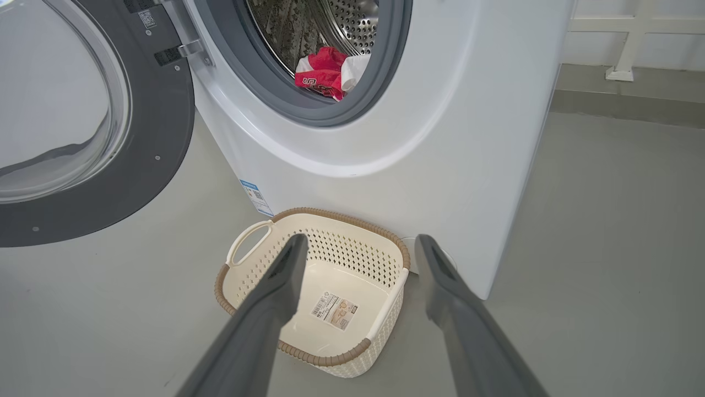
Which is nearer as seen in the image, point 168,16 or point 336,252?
point 168,16

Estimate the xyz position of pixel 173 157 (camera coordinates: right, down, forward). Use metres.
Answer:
(-0.316, -0.114, 0.471)

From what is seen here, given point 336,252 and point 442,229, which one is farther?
point 336,252

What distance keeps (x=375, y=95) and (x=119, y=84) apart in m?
0.376

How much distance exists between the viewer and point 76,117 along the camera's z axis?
372mm

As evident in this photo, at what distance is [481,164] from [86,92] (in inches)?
21.21

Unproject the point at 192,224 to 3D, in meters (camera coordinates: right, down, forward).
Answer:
(-0.474, 0.005, 0.793)

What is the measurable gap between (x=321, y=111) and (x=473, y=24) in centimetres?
21.8

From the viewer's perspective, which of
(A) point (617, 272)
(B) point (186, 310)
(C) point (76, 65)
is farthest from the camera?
(B) point (186, 310)

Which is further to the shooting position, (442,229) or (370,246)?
(370,246)

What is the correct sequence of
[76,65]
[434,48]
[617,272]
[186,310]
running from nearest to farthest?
[434,48]
[76,65]
[617,272]
[186,310]

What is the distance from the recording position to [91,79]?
1.195 ft

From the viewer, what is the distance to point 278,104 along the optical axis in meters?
0.421

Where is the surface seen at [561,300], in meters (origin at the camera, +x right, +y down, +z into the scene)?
(0.352, 0.131, 0.446)

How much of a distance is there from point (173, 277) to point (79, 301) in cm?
26.8

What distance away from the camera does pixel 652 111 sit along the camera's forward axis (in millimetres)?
716

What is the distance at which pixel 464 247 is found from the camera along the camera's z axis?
0.384 m

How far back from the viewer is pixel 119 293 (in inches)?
25.76

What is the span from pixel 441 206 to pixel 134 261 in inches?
32.19

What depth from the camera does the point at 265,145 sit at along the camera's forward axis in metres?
0.489

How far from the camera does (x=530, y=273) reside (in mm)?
488

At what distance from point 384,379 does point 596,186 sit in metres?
0.638

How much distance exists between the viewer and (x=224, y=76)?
446 mm
